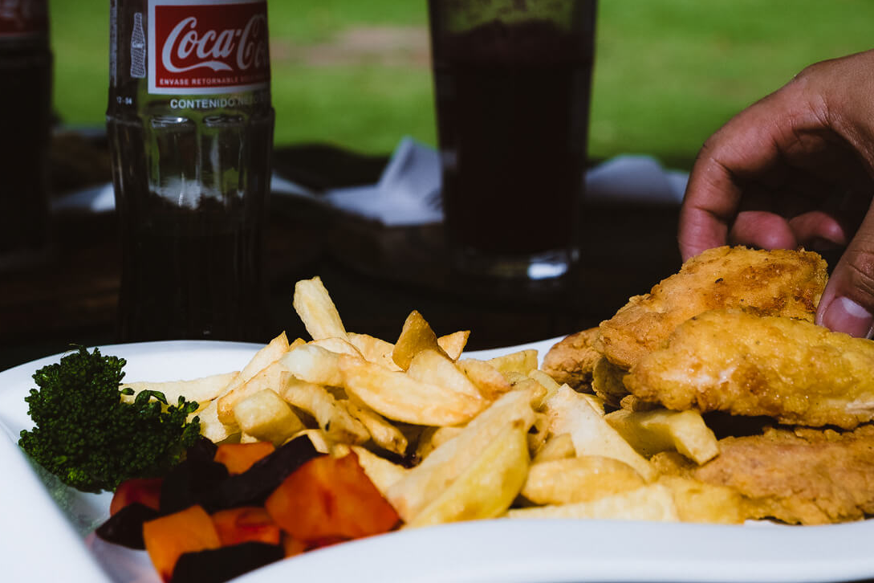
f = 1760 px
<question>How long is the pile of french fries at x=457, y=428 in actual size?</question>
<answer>7.2 in.</answer>
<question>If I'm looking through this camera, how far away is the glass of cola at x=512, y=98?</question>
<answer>29.2 in.</answer>
